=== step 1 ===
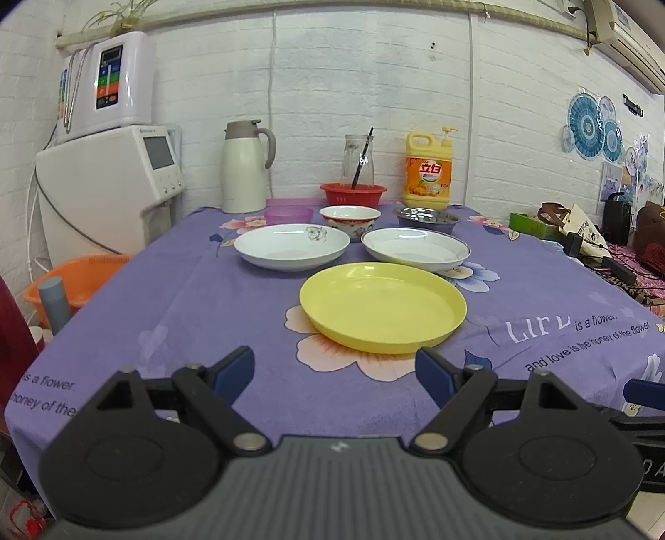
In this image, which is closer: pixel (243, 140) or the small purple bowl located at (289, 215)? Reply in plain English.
the small purple bowl located at (289, 215)
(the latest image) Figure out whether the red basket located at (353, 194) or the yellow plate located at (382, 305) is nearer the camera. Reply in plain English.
It's the yellow plate.
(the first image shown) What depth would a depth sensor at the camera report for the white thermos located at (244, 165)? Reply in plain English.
Maybe 75.7 cm.
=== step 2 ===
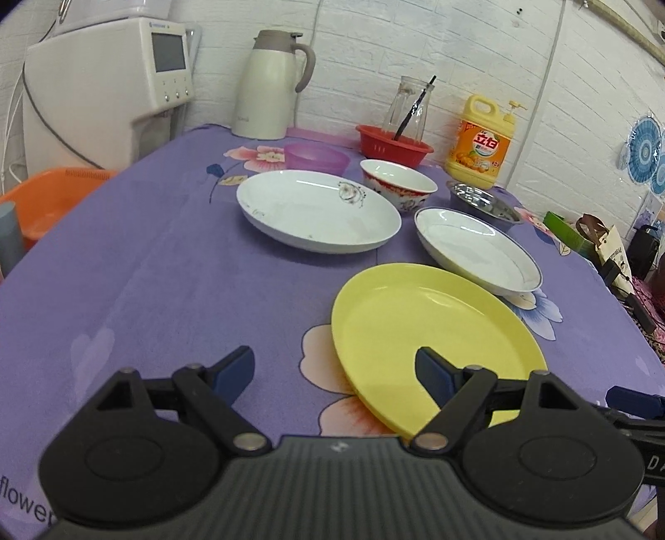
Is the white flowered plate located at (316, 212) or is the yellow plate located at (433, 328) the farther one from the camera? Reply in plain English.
the white flowered plate
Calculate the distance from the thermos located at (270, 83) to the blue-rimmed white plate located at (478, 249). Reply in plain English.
52.2 cm
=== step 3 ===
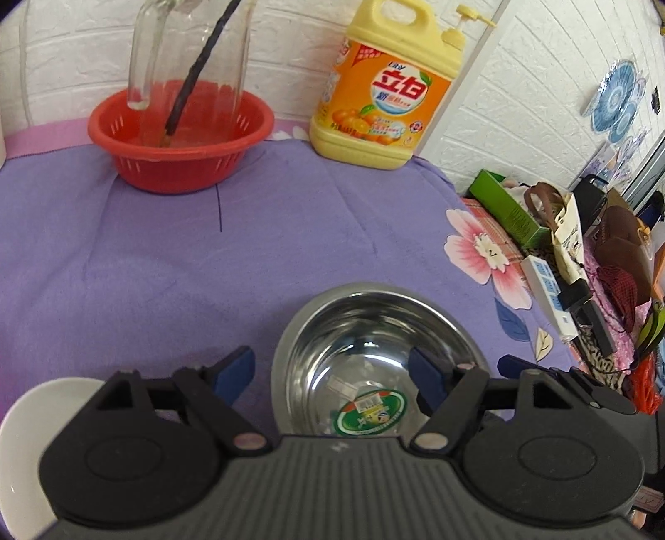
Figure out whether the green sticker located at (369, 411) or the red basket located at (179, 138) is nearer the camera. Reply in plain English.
It looks like the green sticker is nearer.
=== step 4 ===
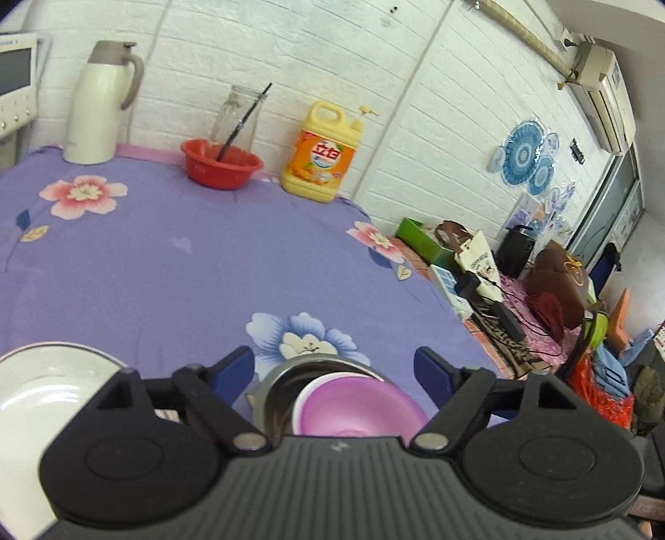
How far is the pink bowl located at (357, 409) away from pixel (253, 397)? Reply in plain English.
My estimate is 9.2 cm.
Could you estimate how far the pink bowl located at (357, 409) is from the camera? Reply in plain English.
Roughly 24.5 cm from the viewpoint.
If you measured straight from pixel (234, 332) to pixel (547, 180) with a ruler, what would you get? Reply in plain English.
Straight line: 159.9 cm.
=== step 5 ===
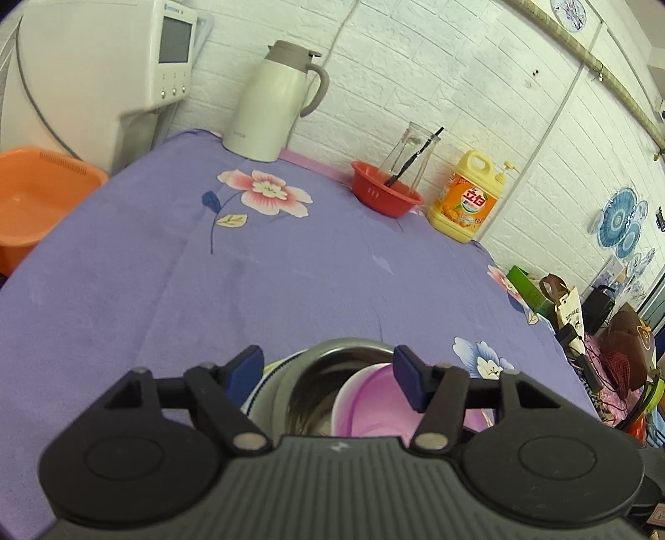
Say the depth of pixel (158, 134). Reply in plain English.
Roughly 61.0 cm.
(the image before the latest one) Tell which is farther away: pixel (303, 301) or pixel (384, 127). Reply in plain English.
I'd go with pixel (384, 127).
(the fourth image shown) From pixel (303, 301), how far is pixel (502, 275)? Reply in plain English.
I'd say 120.8 cm.
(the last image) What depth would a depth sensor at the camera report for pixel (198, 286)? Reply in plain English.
Somewhere near 25.5 cm.
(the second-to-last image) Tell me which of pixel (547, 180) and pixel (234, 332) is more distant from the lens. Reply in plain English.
Pixel (547, 180), it's more distant.
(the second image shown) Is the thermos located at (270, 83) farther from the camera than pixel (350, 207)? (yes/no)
yes
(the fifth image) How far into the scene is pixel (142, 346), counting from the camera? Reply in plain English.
Roughly 18.3 cm.
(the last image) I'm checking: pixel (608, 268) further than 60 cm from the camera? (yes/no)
yes
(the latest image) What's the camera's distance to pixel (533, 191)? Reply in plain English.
Looks like 85.7 cm.
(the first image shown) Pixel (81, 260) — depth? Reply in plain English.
It's roughly 63.3 cm from the lens.
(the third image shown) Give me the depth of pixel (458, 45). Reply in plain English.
I'd say 28.7 cm.
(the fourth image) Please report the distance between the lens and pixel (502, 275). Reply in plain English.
Roughly 131.1 cm.
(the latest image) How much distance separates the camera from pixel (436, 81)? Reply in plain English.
Estimated at 64.5 cm.
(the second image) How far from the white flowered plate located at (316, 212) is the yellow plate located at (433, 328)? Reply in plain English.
Just about 19.5 cm.
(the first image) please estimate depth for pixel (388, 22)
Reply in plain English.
About 74.6 cm from the camera.
